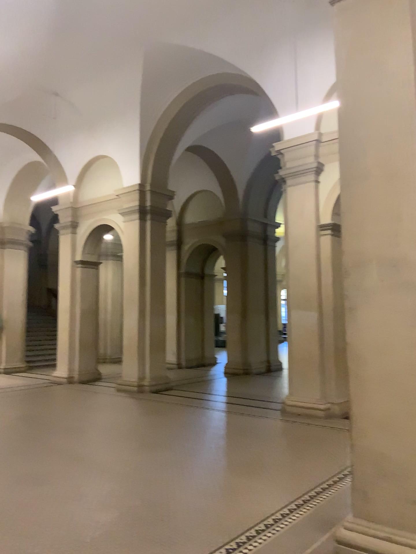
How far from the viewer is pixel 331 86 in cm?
338

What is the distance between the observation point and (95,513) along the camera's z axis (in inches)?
150

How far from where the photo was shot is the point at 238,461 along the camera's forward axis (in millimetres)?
4988

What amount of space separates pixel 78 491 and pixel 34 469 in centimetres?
82

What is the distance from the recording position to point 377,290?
3078 mm

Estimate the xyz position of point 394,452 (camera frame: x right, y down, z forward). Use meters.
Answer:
(1.19, 1.15, 2.92)

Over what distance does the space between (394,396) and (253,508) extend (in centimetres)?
170

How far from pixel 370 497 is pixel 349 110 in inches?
104

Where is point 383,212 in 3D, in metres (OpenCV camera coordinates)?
(1.18, -0.39, 3.08)

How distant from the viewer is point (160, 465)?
488 cm

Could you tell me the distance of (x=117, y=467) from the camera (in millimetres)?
4809

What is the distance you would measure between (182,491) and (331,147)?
325cm

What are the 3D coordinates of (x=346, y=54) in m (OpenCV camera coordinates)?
(1.01, -1.57, 3.33)

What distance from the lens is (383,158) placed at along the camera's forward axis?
310cm

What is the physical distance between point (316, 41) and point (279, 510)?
3722mm

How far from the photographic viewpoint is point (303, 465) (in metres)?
4.83

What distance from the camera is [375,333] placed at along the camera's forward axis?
3.06 metres
